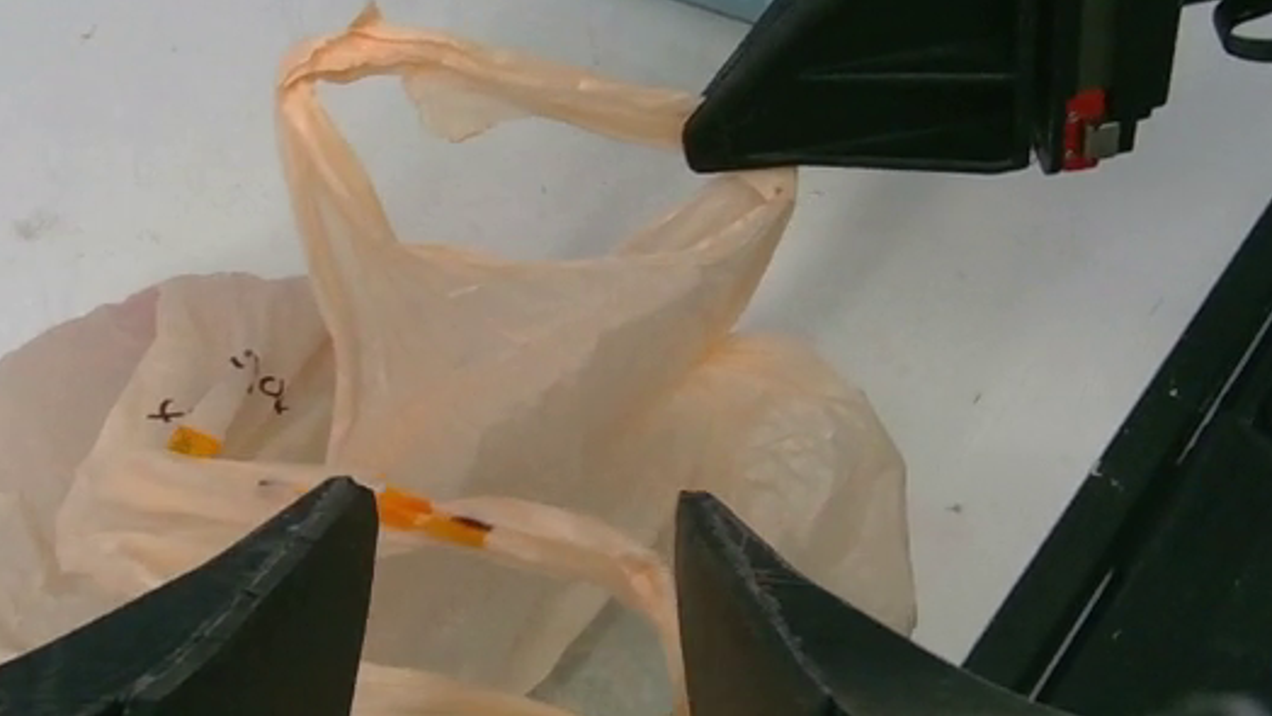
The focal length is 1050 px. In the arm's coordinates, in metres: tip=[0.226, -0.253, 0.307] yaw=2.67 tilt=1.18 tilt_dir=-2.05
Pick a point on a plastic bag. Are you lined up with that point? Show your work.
Plastic bag: pixel (535, 394)
Going straight down, the gripper lands at: (522, 544)
Error right in the image ≈ 0.002 m
Error up in the image ≈ 0.047 m
Image right, in the arm's axes = (cos(yaw), sin(yaw)) = (cos(2.67), sin(2.67)) = (-0.891, 0.454)
Image up, in the arm's axes = (-sin(yaw), cos(yaw)) = (-0.454, -0.891)
Move = error right · image right + error up · image up = 0.002 · (-0.891, 0.454) + 0.047 · (-0.454, -0.891) = (-0.023, -0.041) m
New position = tip + move = (0.226, -0.253) + (-0.023, -0.041) = (0.203, -0.294) m
Distance to move = √((-0.023)² + (-0.041)²) = 0.047 m
Lined up (within 0.02 m)? 0.047 ≥ 0.02, so no
